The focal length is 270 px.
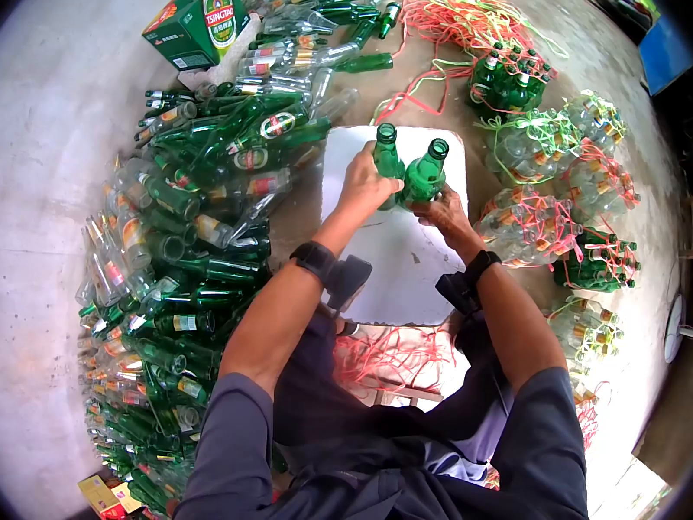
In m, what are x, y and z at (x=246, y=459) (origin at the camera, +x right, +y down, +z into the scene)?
(-0.086, 0.175, 0.174)

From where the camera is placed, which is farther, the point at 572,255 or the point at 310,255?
the point at 572,255

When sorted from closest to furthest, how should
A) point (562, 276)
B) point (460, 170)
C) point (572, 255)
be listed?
point (460, 170) → point (572, 255) → point (562, 276)

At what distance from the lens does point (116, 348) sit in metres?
0.585

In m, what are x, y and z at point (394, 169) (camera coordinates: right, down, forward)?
(0.075, -0.139, 0.390)

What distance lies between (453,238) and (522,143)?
476mm

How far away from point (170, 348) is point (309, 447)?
0.491 meters

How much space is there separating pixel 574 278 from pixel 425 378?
586 millimetres

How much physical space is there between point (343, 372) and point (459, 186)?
60.5cm

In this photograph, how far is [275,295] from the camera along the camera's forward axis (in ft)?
0.925

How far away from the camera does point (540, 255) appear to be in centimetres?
57.3

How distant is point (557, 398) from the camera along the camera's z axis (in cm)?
17.6

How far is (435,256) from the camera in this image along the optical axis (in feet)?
1.813

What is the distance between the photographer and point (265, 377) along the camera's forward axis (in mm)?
261

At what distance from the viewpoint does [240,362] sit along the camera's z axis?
250mm

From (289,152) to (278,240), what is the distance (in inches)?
11.01

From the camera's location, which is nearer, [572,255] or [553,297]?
[572,255]

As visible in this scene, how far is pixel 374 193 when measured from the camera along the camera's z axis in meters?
0.349

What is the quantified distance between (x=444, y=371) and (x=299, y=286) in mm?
651

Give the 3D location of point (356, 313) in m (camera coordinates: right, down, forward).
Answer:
(0.021, 0.112, 0.561)

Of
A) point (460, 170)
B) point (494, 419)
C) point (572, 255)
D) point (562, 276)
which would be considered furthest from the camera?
point (562, 276)

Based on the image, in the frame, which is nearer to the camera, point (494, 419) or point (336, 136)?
point (494, 419)

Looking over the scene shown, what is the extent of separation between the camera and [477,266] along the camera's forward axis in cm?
33.8
